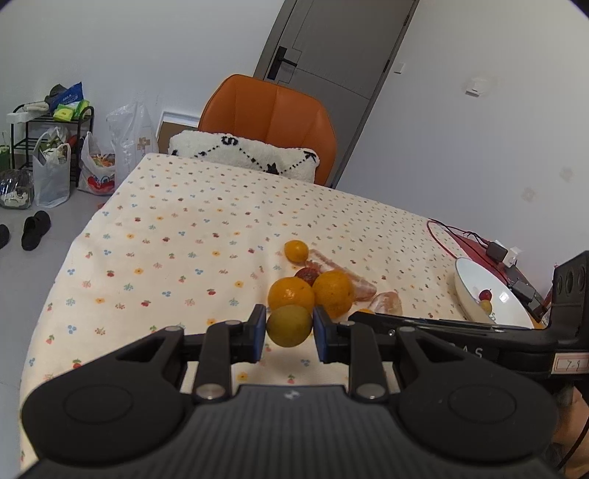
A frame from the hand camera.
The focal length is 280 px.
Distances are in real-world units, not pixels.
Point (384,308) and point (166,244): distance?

Roughly 22.2 cm in a straight line.

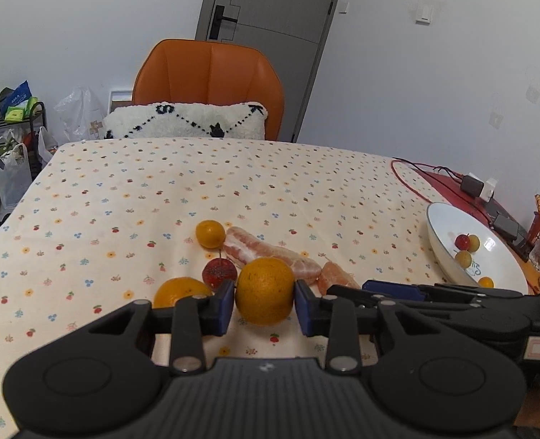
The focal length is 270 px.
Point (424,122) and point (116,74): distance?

Roughly 172.5 cm in a straight line.

